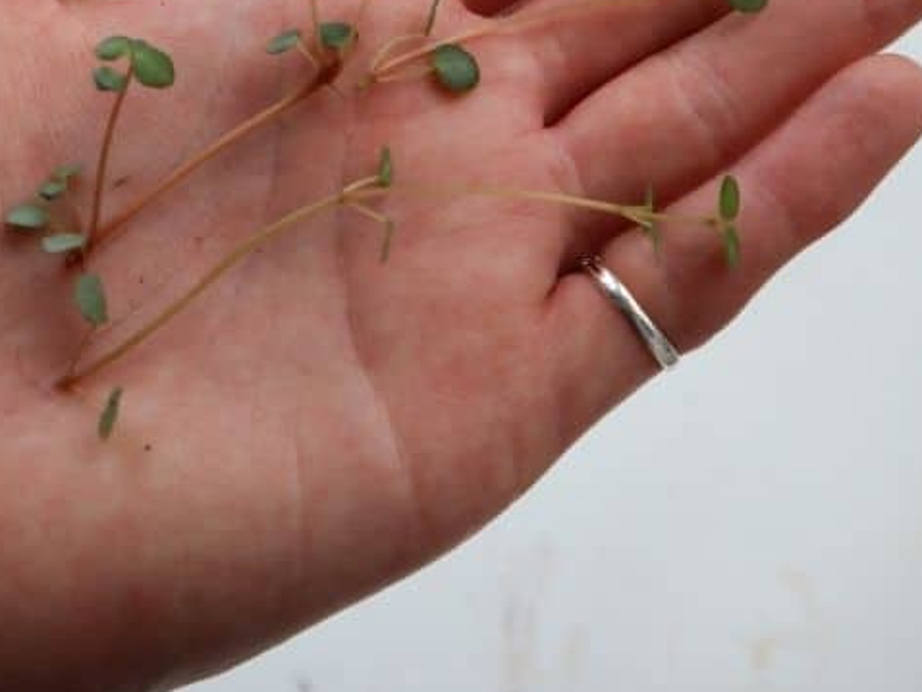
max dimension of the silver ring (inches) = 0.7
